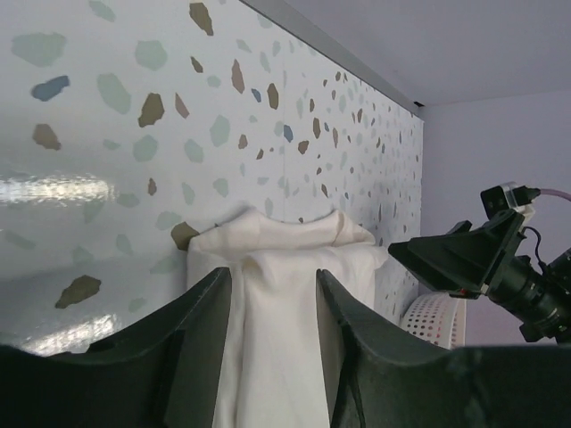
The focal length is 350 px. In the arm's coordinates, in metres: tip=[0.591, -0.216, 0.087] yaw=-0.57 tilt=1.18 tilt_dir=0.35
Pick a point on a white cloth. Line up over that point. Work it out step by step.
White cloth: pixel (270, 385)
Going straight down, the gripper lands at: (164, 260)
Error right in the picture ≈ 0.054 m
Error up in the picture ≈ -0.083 m
Picture right, in the arm's axes = (cos(yaw), sin(yaw)) = (cos(-0.57), sin(-0.57)) = (0.842, -0.540)
Picture up, in the arm's axes = (-sin(yaw), cos(yaw)) = (0.540, 0.842)
Move = error right * picture right + error up * picture up = 0.054 * (0.842, -0.540) + (-0.083) * (0.540, 0.842) = (0.001, -0.099) m
New position = tip + move = (0.591, -0.216) + (0.001, -0.099) = (0.592, -0.315) m
Length of the move = sqrt(0.001^2 + (-0.099)^2) = 0.099 m
Already lined up (within 0.02 m)? 0.099 >= 0.02, so no
